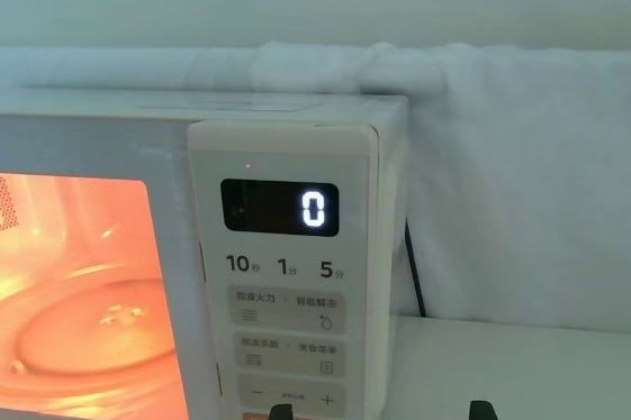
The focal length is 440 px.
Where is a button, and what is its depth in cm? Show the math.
Pixel: (261, 391)
Endpoints: (238, 388), (344, 401)
Size in pixels = √((344 − 238)² + (401 − 388)²) = 107 px
Physical size ≈ 5.7 cm
Depth = focal length × physical size / size in pixels = 440 × 5.7 / 107 = 23.4 cm
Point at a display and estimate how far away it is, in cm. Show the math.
Pixel: (294, 208)
Endpoints: (223, 205), (338, 210)
Size in pixels = √((338 − 223)² + (210 − 205)²) = 115 px
Physical size ≈ 5.1 cm
Depth = focal length × physical size / size in pixels = 440 × 5.1 / 115 = 19.5 cm
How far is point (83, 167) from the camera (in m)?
0.198
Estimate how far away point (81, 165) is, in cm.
19.7
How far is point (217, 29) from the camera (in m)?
0.519
